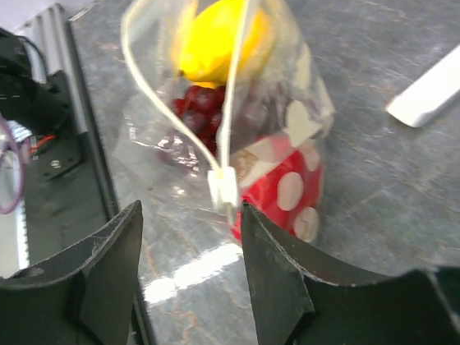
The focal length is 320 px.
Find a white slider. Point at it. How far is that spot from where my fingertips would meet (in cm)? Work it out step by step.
Where the fingertips would meet: pixel (191, 211), depth ≈ 14.9 cm
White slider: pixel (437, 88), depth ≈ 27.8 cm
Ahead = object depth - fingertip depth = 27.8 - 14.9 = 12.9 cm
Right of the fingertips ≈ 21.3 cm
Down from the fingertips ≈ -8.9 cm
Straight-line distance = √(ahead² + right² + down²) = √(12.9² + 21.3² + (-8.9)²) = 26.4 cm
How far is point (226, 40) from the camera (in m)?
0.239
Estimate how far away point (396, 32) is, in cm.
33.8
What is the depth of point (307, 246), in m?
0.094
